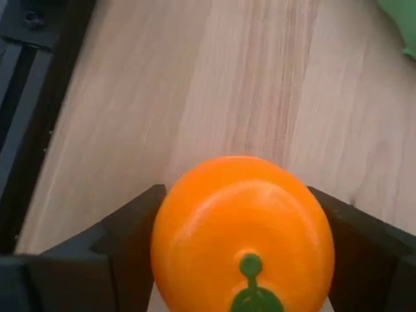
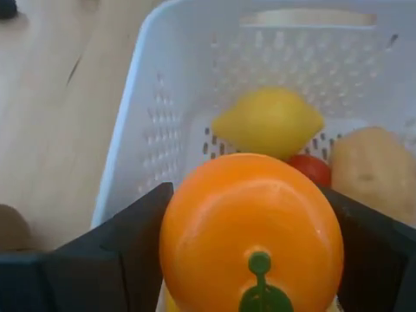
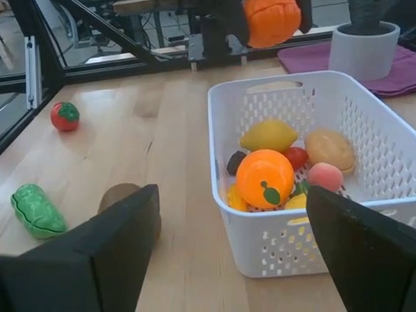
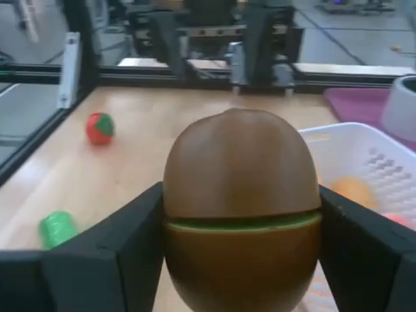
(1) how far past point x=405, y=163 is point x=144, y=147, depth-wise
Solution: That's about 0.142 m.
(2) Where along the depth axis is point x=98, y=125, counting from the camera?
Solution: It's about 0.400 m away.
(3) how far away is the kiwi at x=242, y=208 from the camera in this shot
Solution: It's roughly 0.076 m from the lens.
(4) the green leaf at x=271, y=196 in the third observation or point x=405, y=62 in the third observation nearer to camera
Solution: The green leaf at x=271, y=196 in the third observation, it seems.
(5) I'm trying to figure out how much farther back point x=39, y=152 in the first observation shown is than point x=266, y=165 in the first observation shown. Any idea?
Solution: 0.035 m, approximately.
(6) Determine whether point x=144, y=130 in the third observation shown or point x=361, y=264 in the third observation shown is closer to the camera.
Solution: Point x=361, y=264 in the third observation shown is in front.
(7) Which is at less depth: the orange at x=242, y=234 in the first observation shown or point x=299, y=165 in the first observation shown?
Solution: The orange at x=242, y=234 in the first observation shown, I think.
